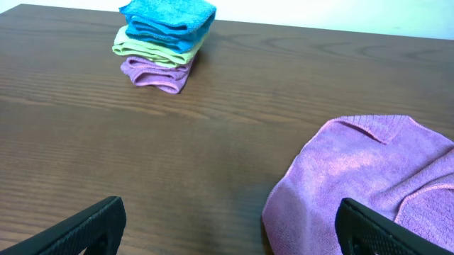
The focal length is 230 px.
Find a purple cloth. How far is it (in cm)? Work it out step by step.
Location: (149, 74)
Opposite edges: (124, 74), (187, 75)
Apparent size = sqrt((187 - 124)**2 + (75 - 74)**2) = 63 px
True size ~ 9.5 cm
Depth = focal length * true size / apparent size = 230 * 9.5 / 63 = 34.7 cm
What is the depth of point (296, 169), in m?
0.258
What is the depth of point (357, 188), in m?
0.256
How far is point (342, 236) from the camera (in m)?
0.090
